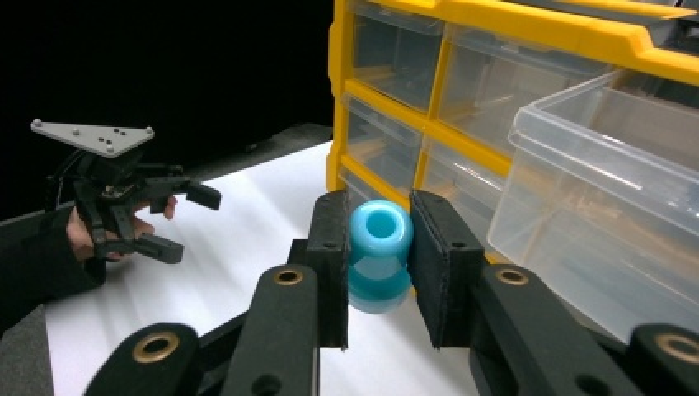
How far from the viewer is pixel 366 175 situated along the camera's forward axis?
16.55 inches

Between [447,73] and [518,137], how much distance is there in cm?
16.1

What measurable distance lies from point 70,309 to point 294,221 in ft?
0.914

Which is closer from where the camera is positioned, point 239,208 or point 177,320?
point 177,320

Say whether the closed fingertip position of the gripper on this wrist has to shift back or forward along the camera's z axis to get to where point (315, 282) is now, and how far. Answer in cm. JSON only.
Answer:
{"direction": "back", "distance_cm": 4.4}

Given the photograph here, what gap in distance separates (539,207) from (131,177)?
14.85 inches

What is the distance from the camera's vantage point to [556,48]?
0.695 feet

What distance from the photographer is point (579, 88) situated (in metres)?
0.171

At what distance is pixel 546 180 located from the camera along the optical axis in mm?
159

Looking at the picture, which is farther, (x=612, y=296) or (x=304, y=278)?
(x=612, y=296)

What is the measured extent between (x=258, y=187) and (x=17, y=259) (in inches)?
12.29

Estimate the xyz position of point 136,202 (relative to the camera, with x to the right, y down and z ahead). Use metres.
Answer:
(-0.226, 0.005, 0.379)

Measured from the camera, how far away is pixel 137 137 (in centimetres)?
34.7

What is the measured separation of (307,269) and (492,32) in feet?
0.775

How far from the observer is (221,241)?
48.6cm

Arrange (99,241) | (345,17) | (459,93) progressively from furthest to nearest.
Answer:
(345,17), (99,241), (459,93)

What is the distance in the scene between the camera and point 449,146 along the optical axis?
0.306 metres

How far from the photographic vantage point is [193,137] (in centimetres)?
153.7

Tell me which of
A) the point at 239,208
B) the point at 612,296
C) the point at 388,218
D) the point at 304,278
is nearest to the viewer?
the point at 304,278

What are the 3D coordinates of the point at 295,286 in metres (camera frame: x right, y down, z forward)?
(-0.010, 0.017, 0.067)

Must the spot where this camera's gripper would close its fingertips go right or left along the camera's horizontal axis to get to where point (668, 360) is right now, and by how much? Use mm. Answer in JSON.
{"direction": "right", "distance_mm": 39}

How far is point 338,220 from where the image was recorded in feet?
0.293

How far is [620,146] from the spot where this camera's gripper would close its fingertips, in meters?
0.090

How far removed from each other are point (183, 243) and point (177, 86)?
1.112 meters

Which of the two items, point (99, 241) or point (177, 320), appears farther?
point (177, 320)

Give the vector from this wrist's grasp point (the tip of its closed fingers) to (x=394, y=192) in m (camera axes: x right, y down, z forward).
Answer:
(0.042, -0.013, 0.279)

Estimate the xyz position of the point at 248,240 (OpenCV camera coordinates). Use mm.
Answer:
(-138, 58, 492)
